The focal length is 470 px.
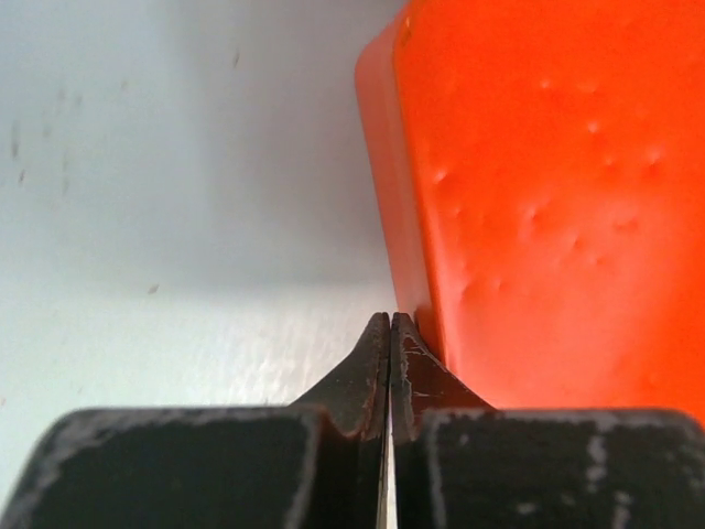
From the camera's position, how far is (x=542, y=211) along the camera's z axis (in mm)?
141

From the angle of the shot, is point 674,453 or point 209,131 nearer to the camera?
point 674,453

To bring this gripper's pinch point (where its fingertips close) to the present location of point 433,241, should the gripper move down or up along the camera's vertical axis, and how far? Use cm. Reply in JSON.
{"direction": "up", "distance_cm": 2.5}

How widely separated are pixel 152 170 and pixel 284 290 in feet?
0.18

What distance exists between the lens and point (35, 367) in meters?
0.16

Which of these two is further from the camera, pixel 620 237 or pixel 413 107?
pixel 620 237

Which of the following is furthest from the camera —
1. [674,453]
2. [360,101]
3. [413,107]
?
[360,101]

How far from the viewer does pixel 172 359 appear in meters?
0.17

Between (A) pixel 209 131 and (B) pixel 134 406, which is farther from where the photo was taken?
(B) pixel 134 406

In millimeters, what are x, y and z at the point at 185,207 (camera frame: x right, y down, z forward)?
(-51, -18, 153)

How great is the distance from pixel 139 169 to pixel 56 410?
86mm

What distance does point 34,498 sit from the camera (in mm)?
32

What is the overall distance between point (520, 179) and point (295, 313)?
3.42 inches

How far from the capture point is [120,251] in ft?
0.51

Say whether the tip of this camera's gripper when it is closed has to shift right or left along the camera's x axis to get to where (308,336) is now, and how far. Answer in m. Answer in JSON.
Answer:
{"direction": "left", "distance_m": 0.028}

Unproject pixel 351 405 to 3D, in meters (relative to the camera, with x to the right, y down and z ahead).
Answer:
(0.000, 0.023, 0.078)

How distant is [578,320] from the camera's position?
0.15 meters

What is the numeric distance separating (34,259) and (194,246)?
0.05 m

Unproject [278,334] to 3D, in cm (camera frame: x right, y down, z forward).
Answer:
(-2.6, 2.4, 16.8)

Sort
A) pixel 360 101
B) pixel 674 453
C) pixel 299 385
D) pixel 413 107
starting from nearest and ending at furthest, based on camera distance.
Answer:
pixel 674 453
pixel 413 107
pixel 360 101
pixel 299 385

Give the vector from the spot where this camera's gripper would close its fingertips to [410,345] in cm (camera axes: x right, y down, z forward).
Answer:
(0.1, 0.1, -3.7)

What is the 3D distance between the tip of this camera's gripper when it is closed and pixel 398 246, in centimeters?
2.5

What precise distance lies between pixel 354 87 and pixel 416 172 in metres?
0.04

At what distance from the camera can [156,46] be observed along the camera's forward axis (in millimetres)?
139

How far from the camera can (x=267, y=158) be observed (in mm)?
152

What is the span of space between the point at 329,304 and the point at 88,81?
9.7cm

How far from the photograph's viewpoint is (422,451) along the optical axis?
0.116 ft
